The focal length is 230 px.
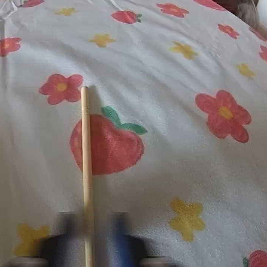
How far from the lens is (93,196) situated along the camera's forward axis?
0.131 meters

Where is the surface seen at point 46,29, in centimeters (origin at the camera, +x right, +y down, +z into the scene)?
(-9.1, -11.9, 22.3)

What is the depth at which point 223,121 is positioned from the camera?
0.182 metres

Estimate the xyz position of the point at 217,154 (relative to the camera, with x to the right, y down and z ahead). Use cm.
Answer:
(6.3, 1.4, 16.3)

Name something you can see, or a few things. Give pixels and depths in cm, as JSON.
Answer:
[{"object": "single wooden chopstick", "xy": [87, 192], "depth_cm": 13.1}, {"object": "flowered tablecloth", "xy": [131, 57], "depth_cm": 20.7}]

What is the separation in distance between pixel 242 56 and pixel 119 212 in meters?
0.236

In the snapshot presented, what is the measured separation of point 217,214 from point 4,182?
0.140m

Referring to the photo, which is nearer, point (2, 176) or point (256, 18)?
point (2, 176)

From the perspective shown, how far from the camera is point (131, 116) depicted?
0.168m

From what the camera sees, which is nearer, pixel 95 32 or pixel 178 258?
pixel 178 258

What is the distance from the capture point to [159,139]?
16.1 centimetres

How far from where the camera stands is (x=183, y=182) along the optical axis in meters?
0.146

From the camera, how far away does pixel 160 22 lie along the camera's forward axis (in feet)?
0.848

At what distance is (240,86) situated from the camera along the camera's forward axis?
21.4 centimetres

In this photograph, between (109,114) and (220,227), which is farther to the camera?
(109,114)

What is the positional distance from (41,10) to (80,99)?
0.172 m

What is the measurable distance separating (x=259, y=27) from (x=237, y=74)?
5.299 ft

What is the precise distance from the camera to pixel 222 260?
0.121m
